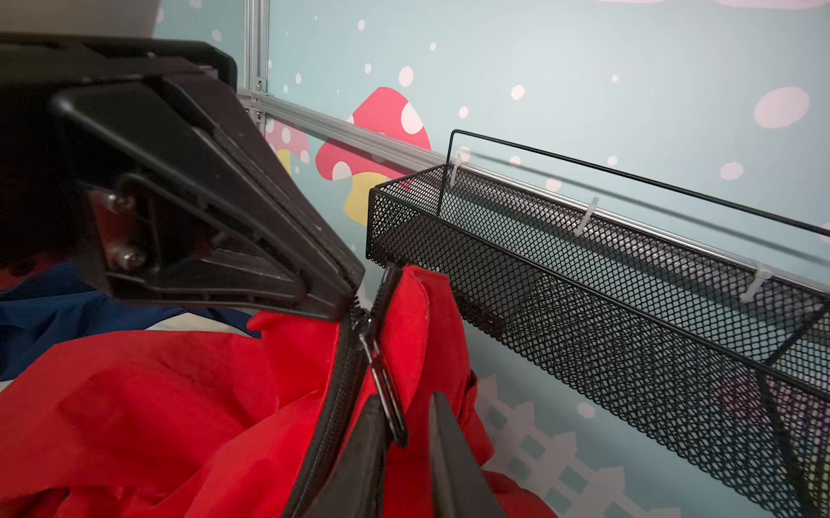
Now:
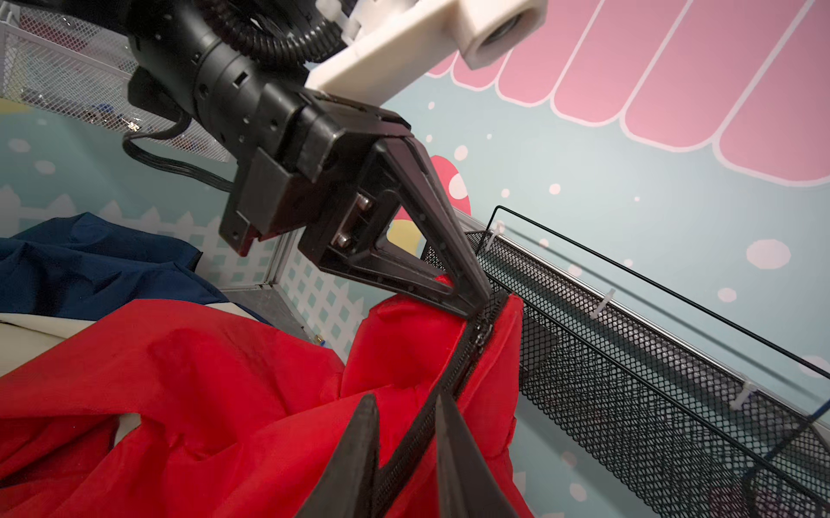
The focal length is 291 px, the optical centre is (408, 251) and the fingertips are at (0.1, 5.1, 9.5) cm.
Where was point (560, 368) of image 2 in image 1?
[538, 310]
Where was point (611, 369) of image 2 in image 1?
[593, 301]
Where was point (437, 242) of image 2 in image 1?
[249, 232]
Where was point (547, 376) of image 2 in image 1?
[526, 320]
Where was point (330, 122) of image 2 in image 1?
out of view
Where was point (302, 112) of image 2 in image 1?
out of view
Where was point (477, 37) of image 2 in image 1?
out of view
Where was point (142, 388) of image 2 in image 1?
[60, 458]
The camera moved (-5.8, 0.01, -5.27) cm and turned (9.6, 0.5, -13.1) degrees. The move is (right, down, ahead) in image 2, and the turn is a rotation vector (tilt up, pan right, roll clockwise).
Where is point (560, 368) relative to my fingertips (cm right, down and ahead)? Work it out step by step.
Same point in image 1: (538, 310)
Lens distortion: small
Without the rotation = (538, 310) rotated by (-9.6, -0.5, 13.1) degrees = (519, 392)
Shift in x = 519 - 560 = -41 px
Pixels from centre = 519 - 408 = 111 px
Depth = (focal length * move right - pixels from centre * move ahead) / shift = (291 * (-5.8) - 111 * (-5.27)) / (-41) = (-1687.8 - (-584.97)) / (-41) = -1102.83 / (-41) = 26.9 cm
Right of the camera: about 14.1 cm
Down from the camera: about 10.2 cm
Offset = (right, down, depth) - fingertips = (14.1, 10.2, 26.9) - (0.1, 5.1, 9.5) = (14.0, 5.1, 17.4) cm
Between the fingers? no
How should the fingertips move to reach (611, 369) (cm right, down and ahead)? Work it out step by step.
Same point in image 1: (593, 301)
Lens distortion: small
Without the rotation = (593, 301) rotated by (-9.6, -0.5, 13.1) degrees = (577, 396)
Shift in x = 577 - 611 = -34 px
Pixels from centre = 577 - 408 = 169 px
Depth = (focal length * move right - pixels from centre * move ahead) / shift = (291 * (-5.8) - 169 * (-5.27)) / (-34) = (-1687.8 - (-890.63)) / (-34) = -797.17 / (-34) = 23.4 cm
Right of the camera: about 16.4 cm
Down from the camera: about 9.0 cm
Offset = (right, down, depth) - fingertips = (16.4, 9.0, 23.4) - (0.1, 5.1, 9.5) = (16.3, 3.9, 13.9) cm
Between the fingers? no
